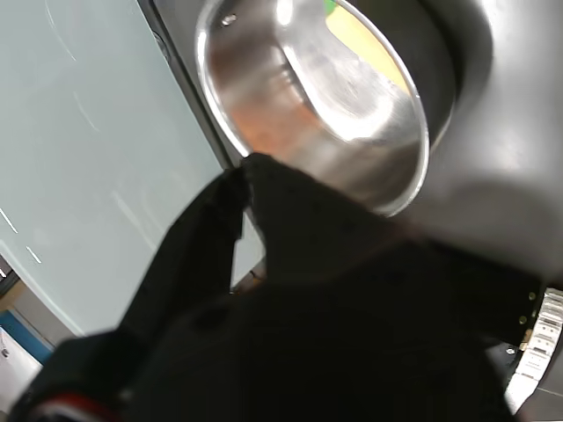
Question: Which sits closer to the camera, the surface at (87, 256) or the surface at (54, 54), in this frame? Use a full sentence.
Answer: The surface at (87, 256) and the surface at (54, 54) differ in depth, and the closer of them is the surface at (54, 54).

Question: Which sits closer to the camera, the surface at (494, 44) or the surface at (148, 70), in this frame? Use a full sentence.
Answer: The surface at (494, 44) and the surface at (148, 70) differ in depth, and the closer of them is the surface at (494, 44).

Question: Which sits closer to the camera, the surface at (472, 120) or the surface at (170, 111), in this frame? Use a full sentence.
Answer: The surface at (472, 120) and the surface at (170, 111) differ in depth, and the closer of them is the surface at (472, 120).

Question: Guess how far the surface at (143, 215) is from the lens. [inches] Answer in a sentence.
Answer: The distance from the camera to the surface at (143, 215) comes out to 21.7 inches.

Question: Kindly provide the distance between the surface at (54, 54) and the surface at (87, 256). [inches] Use a full sentence.
Answer: Going straight from the surface at (54, 54) to the surface at (87, 256) covers 11.9 inches.

